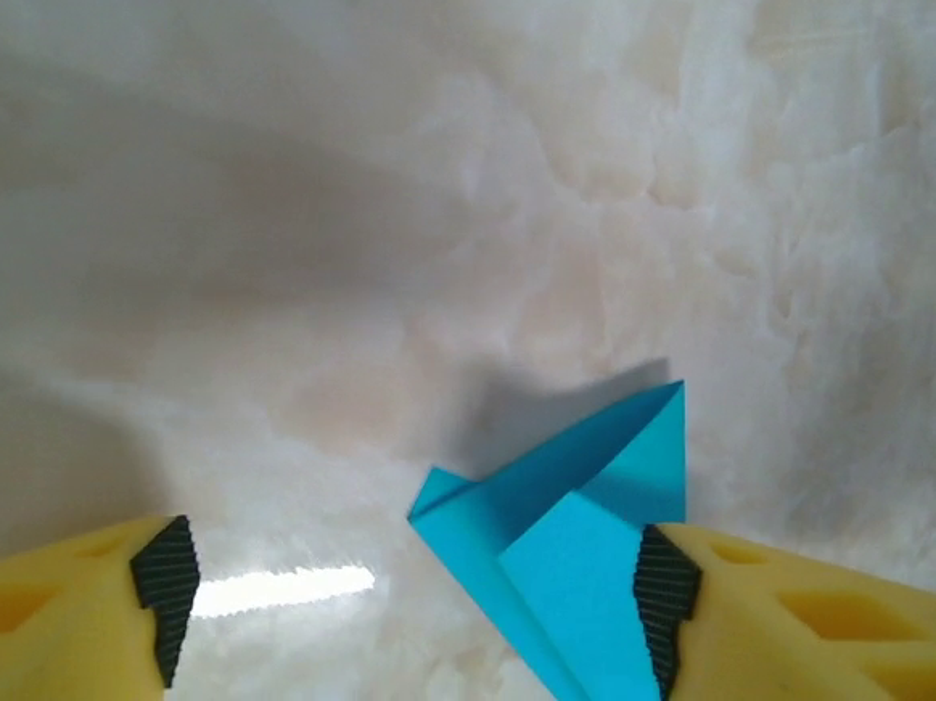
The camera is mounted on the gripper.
Please tell me the depth of the teal paper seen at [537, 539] as seen from the camera. Roughly is fine.

It's roughly 12 centimetres from the lens.

So is the teal paper left of the fingers, or right of them?

Right, I think.

